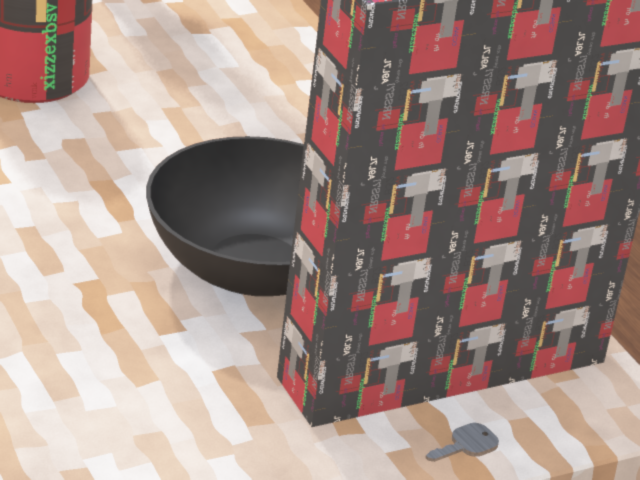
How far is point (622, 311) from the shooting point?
9.524 feet

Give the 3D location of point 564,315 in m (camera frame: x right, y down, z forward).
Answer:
(0.154, 0.047, 1.233)

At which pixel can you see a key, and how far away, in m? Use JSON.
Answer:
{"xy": [467, 442], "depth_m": 1.189}

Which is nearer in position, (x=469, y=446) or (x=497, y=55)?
(x=497, y=55)

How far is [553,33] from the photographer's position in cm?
109.7

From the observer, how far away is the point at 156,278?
51.27 inches

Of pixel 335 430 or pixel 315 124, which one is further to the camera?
pixel 335 430

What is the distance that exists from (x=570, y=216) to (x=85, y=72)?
0.460 meters

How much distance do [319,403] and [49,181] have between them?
0.313 m

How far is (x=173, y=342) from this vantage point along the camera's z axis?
124.6 centimetres

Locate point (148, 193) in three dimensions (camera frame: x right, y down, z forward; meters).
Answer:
(-0.113, -0.031, 1.287)

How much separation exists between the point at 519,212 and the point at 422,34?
0.514 feet

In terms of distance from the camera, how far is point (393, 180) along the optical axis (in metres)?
1.106

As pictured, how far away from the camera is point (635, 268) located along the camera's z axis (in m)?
3.002

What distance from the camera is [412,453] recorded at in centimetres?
118.0

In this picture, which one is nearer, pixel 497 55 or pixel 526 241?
pixel 497 55

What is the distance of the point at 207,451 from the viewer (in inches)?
45.74

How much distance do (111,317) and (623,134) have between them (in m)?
0.348
